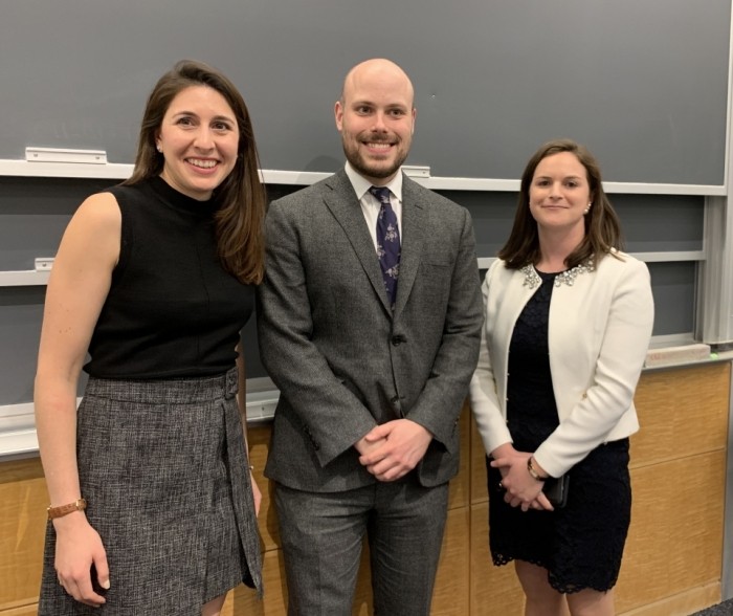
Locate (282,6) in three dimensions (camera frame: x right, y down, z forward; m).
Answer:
(-0.25, -0.89, 1.83)

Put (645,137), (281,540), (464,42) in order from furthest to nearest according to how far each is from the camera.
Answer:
(645,137) → (464,42) → (281,540)

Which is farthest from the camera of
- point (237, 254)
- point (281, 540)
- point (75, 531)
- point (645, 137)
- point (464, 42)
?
point (645, 137)

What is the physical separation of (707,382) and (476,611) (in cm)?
134

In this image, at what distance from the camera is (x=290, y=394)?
1.53 meters

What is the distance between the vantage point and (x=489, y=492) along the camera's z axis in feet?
6.20

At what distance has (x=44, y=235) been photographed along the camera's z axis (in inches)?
64.9

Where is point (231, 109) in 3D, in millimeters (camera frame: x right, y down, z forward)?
(-295, -435, 1353)

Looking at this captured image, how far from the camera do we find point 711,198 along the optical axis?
2.72 metres

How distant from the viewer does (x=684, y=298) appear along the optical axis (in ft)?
9.04

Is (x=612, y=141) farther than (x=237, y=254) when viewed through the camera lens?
Yes

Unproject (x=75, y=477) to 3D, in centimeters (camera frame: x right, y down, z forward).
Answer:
(-56, 33, 119)

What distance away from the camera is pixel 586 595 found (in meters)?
1.76

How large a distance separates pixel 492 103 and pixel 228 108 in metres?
1.18

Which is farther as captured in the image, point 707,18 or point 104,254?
point 707,18

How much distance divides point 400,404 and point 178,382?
1.88 feet

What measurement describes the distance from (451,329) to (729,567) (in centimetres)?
207

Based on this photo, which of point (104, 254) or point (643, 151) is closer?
point (104, 254)

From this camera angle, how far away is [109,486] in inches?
48.0

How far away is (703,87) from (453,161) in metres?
1.28

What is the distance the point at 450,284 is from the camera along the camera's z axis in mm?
1679

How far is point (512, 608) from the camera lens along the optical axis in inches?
91.2

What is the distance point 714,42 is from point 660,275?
997 millimetres
